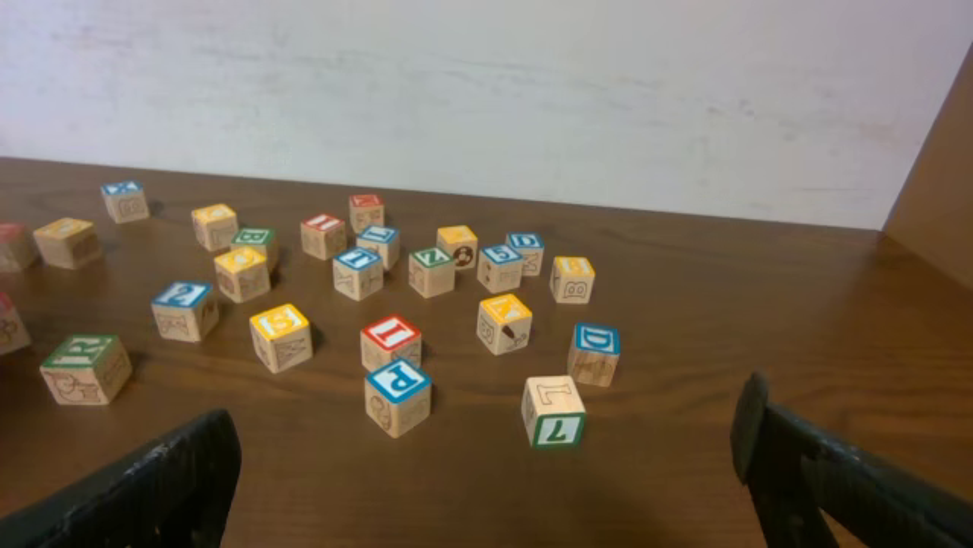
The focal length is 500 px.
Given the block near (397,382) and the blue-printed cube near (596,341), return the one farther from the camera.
blue-printed cube

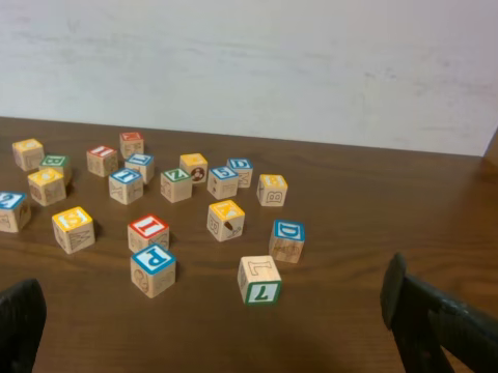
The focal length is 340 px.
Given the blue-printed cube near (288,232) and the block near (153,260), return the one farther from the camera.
blue-printed cube

